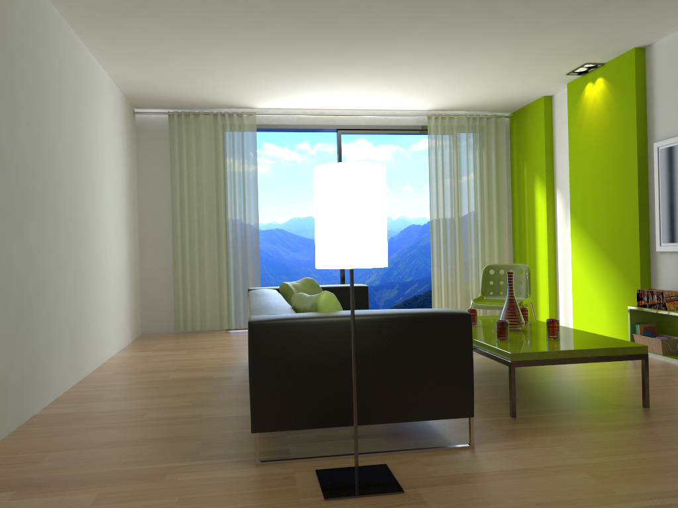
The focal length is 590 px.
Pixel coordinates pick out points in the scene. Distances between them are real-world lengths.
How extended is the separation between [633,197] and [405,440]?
142 inches

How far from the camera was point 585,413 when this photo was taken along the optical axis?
10.5 feet

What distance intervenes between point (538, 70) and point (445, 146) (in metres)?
1.79

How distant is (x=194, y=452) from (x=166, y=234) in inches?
181

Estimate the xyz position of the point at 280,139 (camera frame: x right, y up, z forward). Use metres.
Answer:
(-1.33, 2.59, 13.31)

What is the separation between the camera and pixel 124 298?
6.01 metres

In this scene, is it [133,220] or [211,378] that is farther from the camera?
[133,220]

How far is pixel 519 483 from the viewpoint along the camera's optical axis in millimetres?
2265

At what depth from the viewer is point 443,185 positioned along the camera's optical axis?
24.1 feet

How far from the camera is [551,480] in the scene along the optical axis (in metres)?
2.28

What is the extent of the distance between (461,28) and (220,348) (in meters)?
3.60

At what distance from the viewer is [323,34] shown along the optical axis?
465 centimetres

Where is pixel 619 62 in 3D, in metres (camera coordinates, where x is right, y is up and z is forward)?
(2.56, 1.75, 5.36)

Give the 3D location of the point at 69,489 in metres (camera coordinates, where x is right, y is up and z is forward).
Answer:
(-1.06, -0.93, 2.32)

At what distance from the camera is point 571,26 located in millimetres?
4621

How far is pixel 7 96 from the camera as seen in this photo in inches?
125

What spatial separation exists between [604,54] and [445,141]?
7.69 feet

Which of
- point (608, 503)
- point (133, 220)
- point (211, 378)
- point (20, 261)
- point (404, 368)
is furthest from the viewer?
point (133, 220)

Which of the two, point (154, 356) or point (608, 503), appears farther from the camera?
point (154, 356)

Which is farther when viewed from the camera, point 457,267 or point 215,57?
point 457,267

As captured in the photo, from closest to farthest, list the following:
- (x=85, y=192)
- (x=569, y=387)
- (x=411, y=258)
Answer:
(x=569, y=387) → (x=85, y=192) → (x=411, y=258)

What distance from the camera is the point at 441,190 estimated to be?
7.31 metres

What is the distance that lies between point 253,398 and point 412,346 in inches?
28.5
